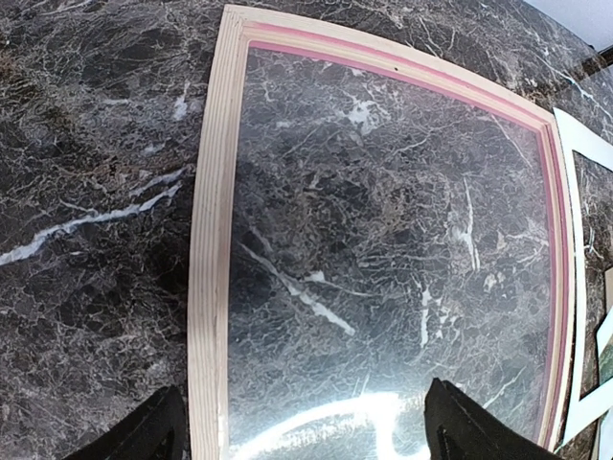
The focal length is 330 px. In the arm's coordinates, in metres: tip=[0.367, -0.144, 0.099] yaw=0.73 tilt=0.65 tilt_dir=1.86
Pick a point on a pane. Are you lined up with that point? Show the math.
Pane: pixel (390, 241)
Going straight down, the gripper lands at: (258, 353)
Offset right in the image ~ 0.084 m
Offset up in the image ~ 0.063 m
Image right, in the arm's axes = (cos(yaw), sin(yaw)) = (cos(0.73), sin(0.73)) = (0.745, 0.667)
Image up, in the arm's axes = (-sin(yaw), cos(yaw)) = (-0.667, 0.745)
Move = offset right * image right + offset up * image up = 0.084 * (0.745, 0.667) + 0.063 * (-0.667, 0.745) = (0.021, 0.103) m
Target = tip + move = (0.367, -0.144) + (0.021, 0.103) = (0.388, -0.041) m
Distance to move = sqrt(0.021**2 + 0.103**2) = 0.105 m
Lined up (within 0.02 m)? 0.105 >= 0.02, so no
